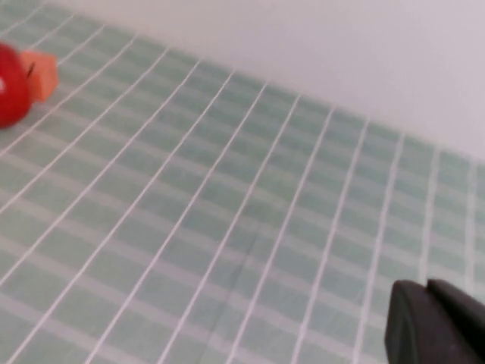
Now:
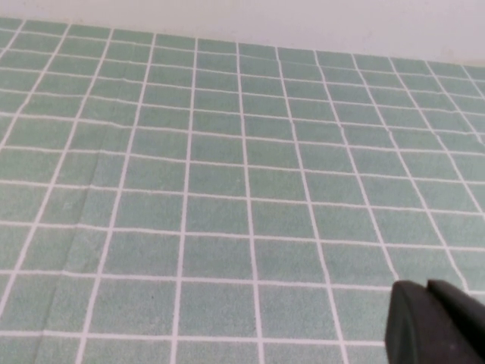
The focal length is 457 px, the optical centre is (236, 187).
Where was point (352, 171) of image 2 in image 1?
hidden
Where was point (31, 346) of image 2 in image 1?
out of view
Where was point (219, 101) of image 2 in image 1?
[369, 197]
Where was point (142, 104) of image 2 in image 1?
[302, 184]
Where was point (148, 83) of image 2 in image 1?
[311, 164]
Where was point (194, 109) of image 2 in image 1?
[345, 201]
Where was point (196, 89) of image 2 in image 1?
[351, 180]
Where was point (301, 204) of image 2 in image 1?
hidden
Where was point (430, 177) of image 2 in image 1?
out of view
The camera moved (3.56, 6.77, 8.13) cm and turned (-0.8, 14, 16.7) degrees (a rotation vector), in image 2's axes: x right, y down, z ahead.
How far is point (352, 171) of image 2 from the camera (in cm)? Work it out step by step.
In image 1: hidden, so can't triangulate
Depth by eye ≈ 41.3 cm
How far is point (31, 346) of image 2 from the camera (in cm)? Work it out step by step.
In image 1: out of view, so can't triangulate
Depth by eye ≈ 25.0 cm
